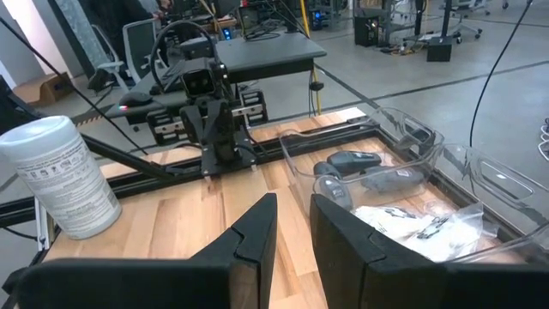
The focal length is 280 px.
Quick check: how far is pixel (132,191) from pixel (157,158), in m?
0.151 metres
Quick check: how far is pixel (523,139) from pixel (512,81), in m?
1.269 metres
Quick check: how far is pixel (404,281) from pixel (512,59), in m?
4.593 metres
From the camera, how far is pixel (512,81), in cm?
287.3 centimetres
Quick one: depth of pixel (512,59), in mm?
3373 millimetres
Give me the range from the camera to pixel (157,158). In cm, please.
75.1 centimetres
